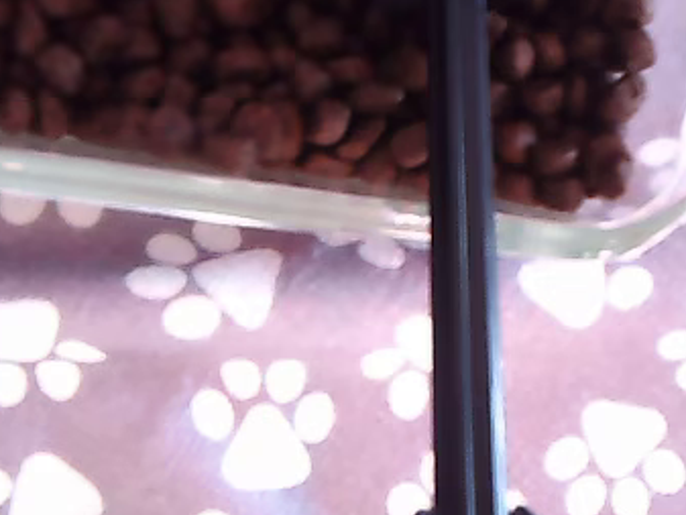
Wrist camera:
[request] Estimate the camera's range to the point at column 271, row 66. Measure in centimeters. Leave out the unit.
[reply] 17.8
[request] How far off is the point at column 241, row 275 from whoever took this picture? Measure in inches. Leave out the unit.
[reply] 7.9
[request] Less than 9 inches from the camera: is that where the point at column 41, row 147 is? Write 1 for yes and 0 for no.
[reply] 1
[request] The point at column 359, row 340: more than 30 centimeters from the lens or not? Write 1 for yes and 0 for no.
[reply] 0
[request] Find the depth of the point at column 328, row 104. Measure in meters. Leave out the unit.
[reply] 0.175
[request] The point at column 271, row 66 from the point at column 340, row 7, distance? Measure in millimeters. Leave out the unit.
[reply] 17
